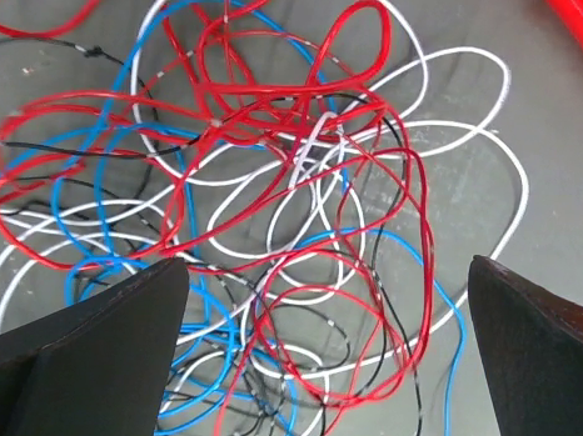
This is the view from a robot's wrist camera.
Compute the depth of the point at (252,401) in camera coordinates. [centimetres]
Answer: 27.2 cm
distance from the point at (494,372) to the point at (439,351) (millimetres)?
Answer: 159 mm
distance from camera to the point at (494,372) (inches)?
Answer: 4.8 in
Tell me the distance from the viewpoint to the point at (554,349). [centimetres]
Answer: 8.9 cm
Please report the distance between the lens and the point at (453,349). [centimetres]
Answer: 27.3 cm
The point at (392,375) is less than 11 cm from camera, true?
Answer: No
